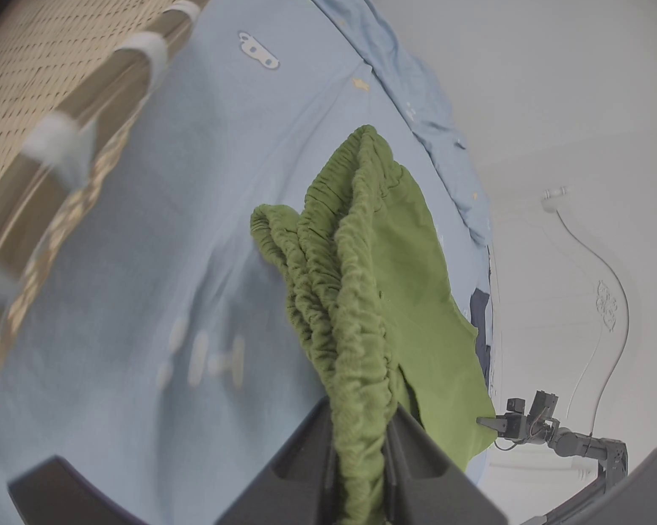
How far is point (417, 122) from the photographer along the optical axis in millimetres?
418

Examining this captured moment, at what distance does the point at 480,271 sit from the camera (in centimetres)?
73.3

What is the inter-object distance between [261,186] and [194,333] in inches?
3.81

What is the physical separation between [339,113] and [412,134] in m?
0.28

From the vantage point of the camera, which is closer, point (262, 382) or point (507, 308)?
point (262, 382)

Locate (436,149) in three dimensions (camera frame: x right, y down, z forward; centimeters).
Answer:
(25.4, -28.3, 46.9)

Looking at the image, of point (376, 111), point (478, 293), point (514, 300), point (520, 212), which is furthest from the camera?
point (520, 212)

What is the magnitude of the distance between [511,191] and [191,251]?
5.267 feet

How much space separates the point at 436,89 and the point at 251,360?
2.559 ft

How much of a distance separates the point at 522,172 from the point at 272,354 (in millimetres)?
1754

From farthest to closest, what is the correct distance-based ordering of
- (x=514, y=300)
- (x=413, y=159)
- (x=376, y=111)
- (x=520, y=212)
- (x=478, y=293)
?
(x=520, y=212), (x=514, y=300), (x=478, y=293), (x=413, y=159), (x=376, y=111)

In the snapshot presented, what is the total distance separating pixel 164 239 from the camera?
0.10 metres

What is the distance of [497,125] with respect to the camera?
107.4cm

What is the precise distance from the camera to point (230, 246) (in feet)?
0.39

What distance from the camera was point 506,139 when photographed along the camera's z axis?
1.13m

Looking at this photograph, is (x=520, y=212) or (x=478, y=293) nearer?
(x=478, y=293)

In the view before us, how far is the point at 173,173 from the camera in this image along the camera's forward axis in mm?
103

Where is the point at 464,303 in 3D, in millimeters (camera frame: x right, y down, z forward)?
(327, 96, 465)

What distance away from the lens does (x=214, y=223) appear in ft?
0.38

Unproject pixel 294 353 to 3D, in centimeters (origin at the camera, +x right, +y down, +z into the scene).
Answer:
(-2.3, 5.8, 13.4)

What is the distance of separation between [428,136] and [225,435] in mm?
598

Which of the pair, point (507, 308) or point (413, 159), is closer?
point (413, 159)

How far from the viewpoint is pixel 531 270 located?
2.589 feet
